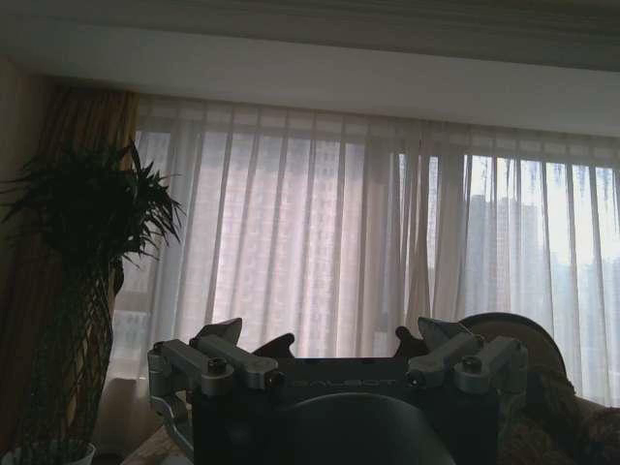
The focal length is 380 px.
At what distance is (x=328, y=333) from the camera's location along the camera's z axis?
2.412 m

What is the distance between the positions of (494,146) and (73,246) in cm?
263.6

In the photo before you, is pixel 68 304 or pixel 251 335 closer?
pixel 68 304

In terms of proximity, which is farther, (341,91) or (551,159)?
(551,159)

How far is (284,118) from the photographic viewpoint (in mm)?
2615

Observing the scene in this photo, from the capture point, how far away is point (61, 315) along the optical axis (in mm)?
1688

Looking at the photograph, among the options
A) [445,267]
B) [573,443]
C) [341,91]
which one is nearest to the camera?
[573,443]

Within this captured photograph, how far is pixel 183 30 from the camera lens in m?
1.744

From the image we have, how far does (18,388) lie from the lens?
211.4cm

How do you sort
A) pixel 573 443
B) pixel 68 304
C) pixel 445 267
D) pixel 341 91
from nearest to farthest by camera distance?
1. pixel 573 443
2. pixel 68 304
3. pixel 341 91
4. pixel 445 267

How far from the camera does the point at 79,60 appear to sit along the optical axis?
81.99 inches

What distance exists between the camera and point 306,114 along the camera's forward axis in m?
2.623

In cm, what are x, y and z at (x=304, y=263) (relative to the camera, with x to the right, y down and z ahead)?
(-4.4, 16.8, 247.4)

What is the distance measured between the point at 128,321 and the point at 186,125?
1.343 metres

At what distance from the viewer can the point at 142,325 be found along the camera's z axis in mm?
2399

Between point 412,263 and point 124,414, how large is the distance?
6.657 feet

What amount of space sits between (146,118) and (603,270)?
324.4 cm

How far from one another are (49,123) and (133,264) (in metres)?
1.029

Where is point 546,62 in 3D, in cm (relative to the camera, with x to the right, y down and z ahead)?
(109.6, -81.3, 176.4)

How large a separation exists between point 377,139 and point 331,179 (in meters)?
0.425

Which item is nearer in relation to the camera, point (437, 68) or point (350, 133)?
point (437, 68)

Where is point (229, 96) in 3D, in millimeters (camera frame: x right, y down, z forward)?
(-519, -887, 2402)

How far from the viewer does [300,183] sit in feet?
8.381
